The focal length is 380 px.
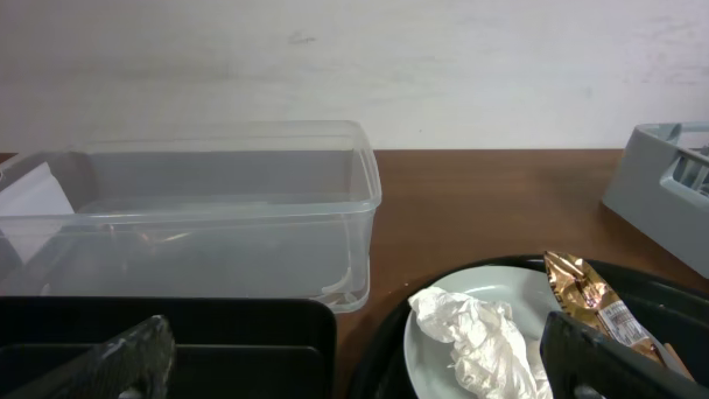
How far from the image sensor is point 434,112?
0.602 meters

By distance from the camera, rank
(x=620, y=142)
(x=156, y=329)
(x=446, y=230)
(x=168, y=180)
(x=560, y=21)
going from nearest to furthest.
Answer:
(x=156, y=329)
(x=446, y=230)
(x=168, y=180)
(x=560, y=21)
(x=620, y=142)

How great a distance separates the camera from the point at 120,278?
0.298 meters

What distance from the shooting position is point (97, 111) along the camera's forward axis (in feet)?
1.893

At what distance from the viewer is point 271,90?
57.5cm

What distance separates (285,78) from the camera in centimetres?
56.7

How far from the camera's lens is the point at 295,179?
47.3cm

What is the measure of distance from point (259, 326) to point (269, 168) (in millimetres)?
229

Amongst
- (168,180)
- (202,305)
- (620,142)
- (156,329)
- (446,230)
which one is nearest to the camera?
(156,329)

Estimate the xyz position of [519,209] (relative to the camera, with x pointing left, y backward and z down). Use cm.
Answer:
(-20.9, -47.5, 1.3)

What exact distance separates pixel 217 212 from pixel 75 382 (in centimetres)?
20.9

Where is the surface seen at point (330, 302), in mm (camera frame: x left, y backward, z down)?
(21, -328, 89)

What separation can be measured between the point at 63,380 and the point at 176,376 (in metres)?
0.239

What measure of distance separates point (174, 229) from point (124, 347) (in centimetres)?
20.7

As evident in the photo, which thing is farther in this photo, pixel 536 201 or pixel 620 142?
pixel 620 142

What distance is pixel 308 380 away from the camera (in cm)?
26.6

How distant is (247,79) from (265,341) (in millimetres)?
407

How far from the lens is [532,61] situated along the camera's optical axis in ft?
1.873

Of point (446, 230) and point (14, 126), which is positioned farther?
point (14, 126)

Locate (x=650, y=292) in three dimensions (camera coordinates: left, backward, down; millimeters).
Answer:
(-264, -329, 83)

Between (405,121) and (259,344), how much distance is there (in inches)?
16.71

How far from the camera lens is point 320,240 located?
0.291 meters
